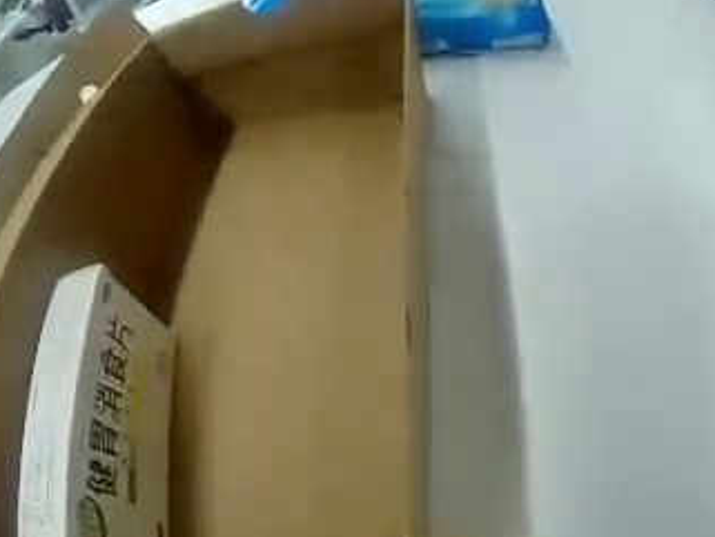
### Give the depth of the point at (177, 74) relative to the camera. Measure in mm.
The point at (177, 74) sits about 266 mm away.

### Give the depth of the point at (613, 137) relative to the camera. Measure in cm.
22.1 cm.

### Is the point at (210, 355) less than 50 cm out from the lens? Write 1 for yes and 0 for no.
1

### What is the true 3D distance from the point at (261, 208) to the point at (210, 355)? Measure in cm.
8.7 cm

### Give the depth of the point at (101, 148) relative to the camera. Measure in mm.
Looks like 213 mm.

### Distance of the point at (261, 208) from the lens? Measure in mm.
It's 255 mm away.

